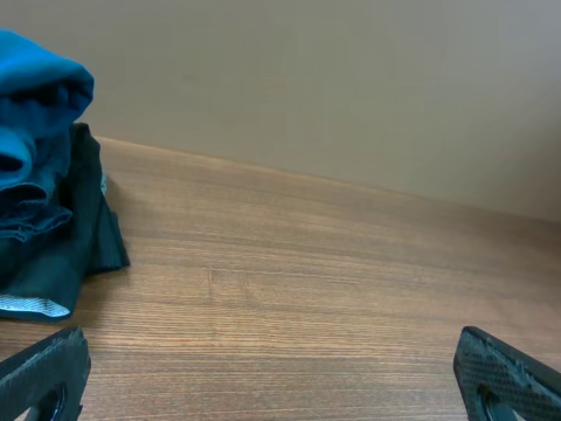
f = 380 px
**Question:** How far do the fingertips need to slide left or right to match up with the black garment @ (88, 222), in inches?
**Answer:** left 5.7 in

**Question:** Tell me whether the jaws would still fall short of the black garment @ (88, 222) once pushed 10 in along their axis. Reply YES or NO.
**Answer:** NO

